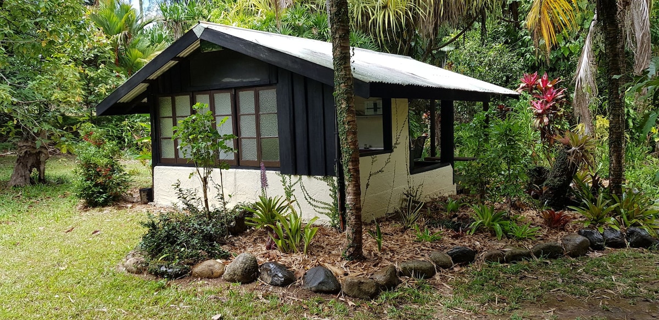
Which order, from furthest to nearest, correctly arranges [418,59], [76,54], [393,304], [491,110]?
[418,59] → [491,110] → [76,54] → [393,304]

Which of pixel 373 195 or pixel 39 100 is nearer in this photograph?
pixel 39 100

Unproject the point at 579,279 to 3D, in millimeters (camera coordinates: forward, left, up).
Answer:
(4625, -2490, -1189)

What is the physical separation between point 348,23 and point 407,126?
3214mm

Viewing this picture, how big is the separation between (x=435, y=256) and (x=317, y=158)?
7.05ft

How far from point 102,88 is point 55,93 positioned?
6.50 m

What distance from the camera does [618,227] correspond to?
590cm

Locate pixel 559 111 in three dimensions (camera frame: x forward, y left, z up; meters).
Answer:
(9.95, -4.93, 1.05)

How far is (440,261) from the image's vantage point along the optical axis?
4902 millimetres

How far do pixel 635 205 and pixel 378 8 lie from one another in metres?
8.46

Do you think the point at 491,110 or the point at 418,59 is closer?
the point at 491,110

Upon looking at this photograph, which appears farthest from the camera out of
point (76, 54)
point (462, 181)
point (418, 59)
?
point (418, 59)

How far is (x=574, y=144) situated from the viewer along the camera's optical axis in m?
7.29

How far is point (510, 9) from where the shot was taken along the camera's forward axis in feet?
42.8

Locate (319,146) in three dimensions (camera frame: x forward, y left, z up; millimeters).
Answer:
(6281, 130, 179)

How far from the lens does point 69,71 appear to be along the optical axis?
5570 mm

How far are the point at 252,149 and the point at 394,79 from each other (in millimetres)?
2631

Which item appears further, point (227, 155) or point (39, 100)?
point (227, 155)

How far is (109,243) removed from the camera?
6.22 m

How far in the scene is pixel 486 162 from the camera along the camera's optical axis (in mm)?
6102

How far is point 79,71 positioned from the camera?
798 cm

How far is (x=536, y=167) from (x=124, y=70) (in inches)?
421

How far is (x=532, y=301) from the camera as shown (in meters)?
4.11
